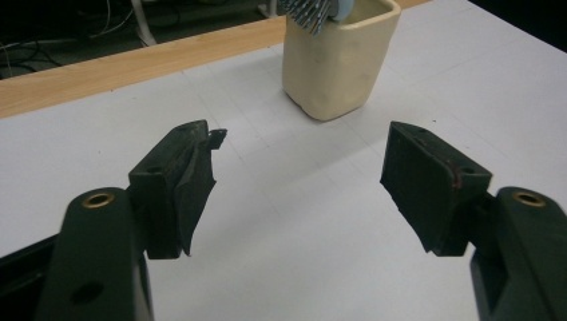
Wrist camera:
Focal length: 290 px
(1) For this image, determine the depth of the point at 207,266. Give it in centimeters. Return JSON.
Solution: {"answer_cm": 21.1}
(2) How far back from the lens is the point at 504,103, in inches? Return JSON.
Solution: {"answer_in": 14.0}
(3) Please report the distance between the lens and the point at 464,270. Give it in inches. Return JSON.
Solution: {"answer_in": 8.9}
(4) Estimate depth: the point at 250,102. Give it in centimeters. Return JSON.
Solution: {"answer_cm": 32.2}
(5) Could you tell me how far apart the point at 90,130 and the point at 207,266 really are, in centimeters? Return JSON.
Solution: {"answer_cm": 18.4}
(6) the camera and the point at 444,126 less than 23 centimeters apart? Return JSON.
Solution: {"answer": false}
